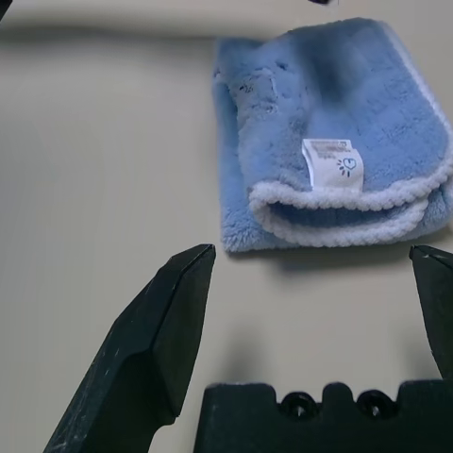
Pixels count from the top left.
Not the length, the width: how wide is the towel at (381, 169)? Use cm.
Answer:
The towel at (381, 169): about 12.3 centimeters.
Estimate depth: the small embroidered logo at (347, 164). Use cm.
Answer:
I'd estimate 17.6 centimeters.
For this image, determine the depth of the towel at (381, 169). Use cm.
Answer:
Its depth is about 18.4 centimeters.
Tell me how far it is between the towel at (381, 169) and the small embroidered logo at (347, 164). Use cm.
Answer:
I'd say 2.0 centimeters.
